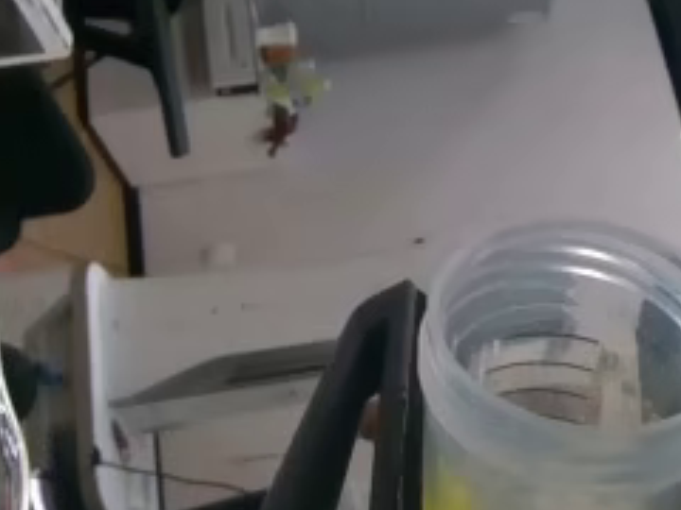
Operator: If you stretched a string from the spot at pixel (253, 154) straight to the spot at pixel (262, 483), how long would it be?
Robot: approximately 1.2 meters
Operator: Does the camera see the spot at pixel (262, 483) at a greater distance than the spot at pixel (347, 66)?
Robot: nope
Operator: What depth would a depth sensor at the camera report for the spot at pixel (253, 154)?
Robot: approximately 3.5 meters
Operator: Kindly provide the distance between the spot at pixel (347, 66) and the spot at pixel (401, 216).
Robot: approximately 0.7 meters
Operator: How much distance lies between the spot at pixel (276, 196) and the spot at pixel (373, 111), point to point?
Robot: approximately 0.5 meters
Operator: Depth of the spot at pixel (373, 111) from the viewer?
Robot: approximately 3.7 meters
Operator: What's the depth of the spot at pixel (401, 216) in this frame?
Robot: approximately 3.5 meters
Operator: I'd like the distance from the camera to the spot at pixel (276, 196).
Robot: approximately 3.6 meters
